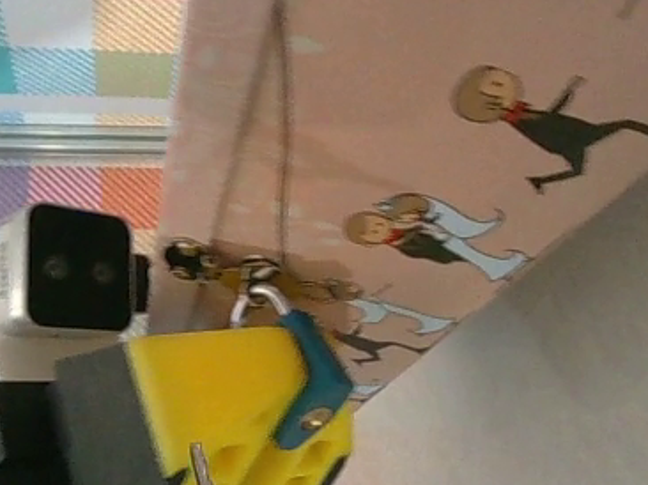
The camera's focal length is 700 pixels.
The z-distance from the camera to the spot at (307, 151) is fourteen centimetres.
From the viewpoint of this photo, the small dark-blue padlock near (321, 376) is sixteen centimetres away.
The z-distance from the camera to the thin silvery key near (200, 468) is fourteen centimetres.
